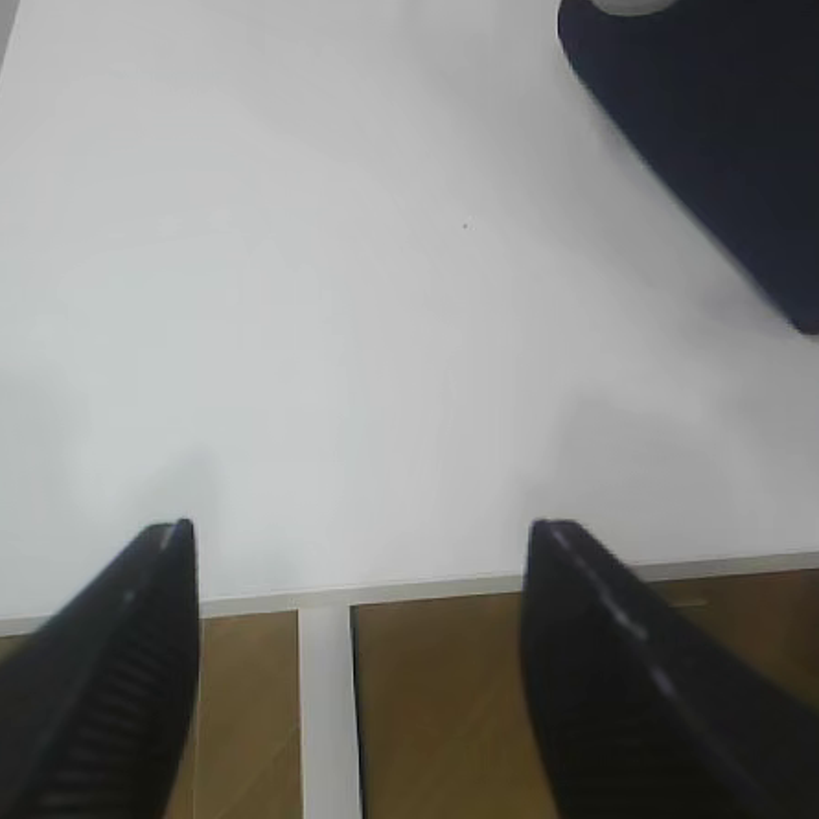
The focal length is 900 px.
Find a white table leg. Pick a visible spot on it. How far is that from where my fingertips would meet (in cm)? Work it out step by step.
Where the fingertips would meet: at (364, 615), depth: about 12.0 cm
White table leg: at (328, 711), depth: about 84.2 cm
Forward = object depth - fingertip depth = 84.2 - 12.0 = 72.2 cm
Right of the fingertips: about -1.7 cm
Down from the fingertips: about 30.1 cm
Straight-line distance = sqrt(forward^2 + right^2 + down^2) = sqrt(72.2^2 + (-1.7)^2 + 30.1^2) = 78.2 cm
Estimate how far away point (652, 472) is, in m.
0.371
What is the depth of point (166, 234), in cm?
46.5
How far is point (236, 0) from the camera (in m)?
0.573
